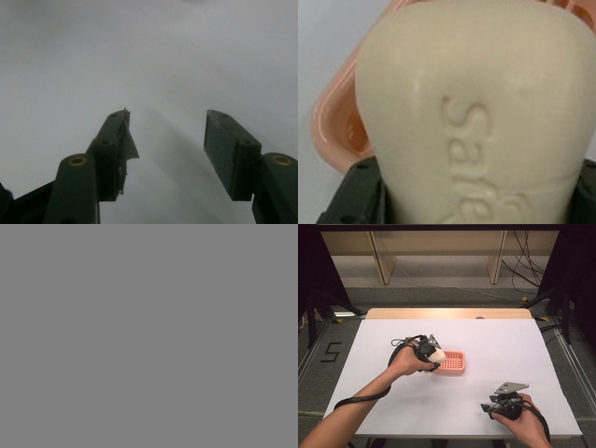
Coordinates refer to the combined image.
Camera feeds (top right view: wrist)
viewer distance to pixel [395, 105]: 0.07 meters
depth of pixel [557, 149]: 0.07 meters
distance camera to pixel [490, 65]: 0.07 meters
pixel [551, 173] distance to camera: 0.07 meters
